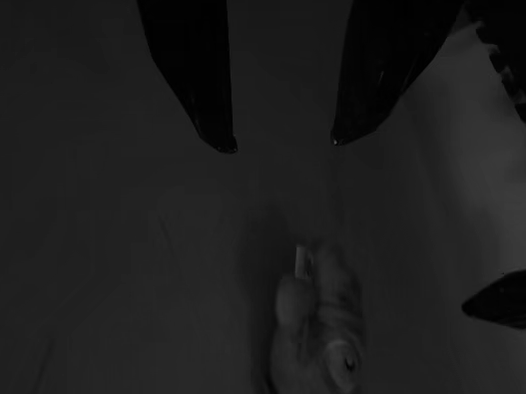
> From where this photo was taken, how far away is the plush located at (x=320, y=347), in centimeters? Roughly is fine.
18
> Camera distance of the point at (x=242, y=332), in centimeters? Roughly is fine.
19
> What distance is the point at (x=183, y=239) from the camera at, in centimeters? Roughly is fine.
18
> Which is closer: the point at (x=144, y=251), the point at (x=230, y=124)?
point at (x=230, y=124)
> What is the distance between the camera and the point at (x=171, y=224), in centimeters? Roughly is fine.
18
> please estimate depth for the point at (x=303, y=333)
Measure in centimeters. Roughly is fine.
19
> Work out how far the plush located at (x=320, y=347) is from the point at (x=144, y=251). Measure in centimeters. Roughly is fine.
9
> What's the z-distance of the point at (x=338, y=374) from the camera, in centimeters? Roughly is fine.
18
